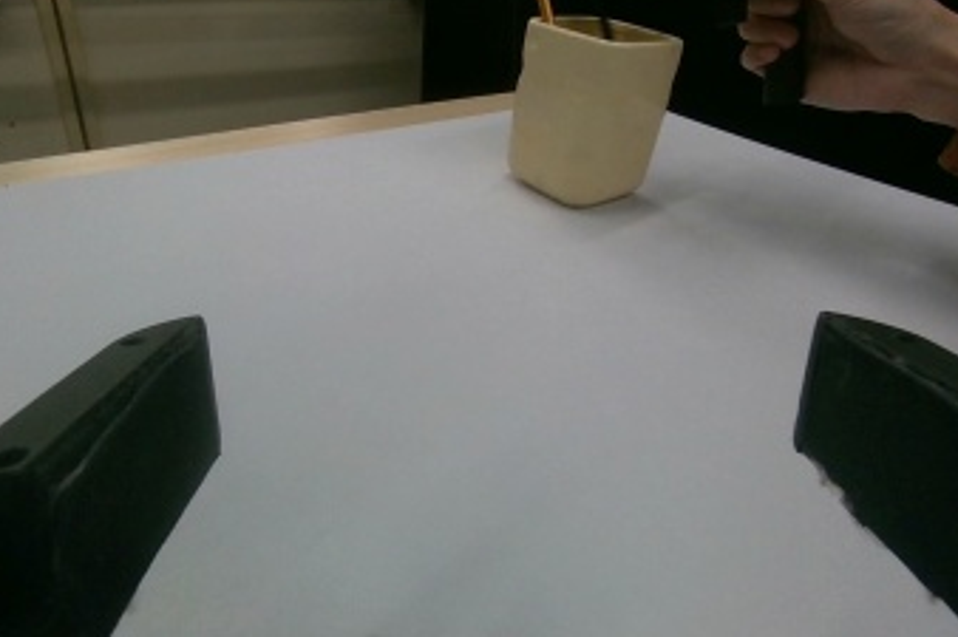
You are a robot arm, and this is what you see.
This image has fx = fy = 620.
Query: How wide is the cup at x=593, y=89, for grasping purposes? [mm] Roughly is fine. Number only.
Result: 99
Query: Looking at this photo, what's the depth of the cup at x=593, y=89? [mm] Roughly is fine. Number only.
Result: 374
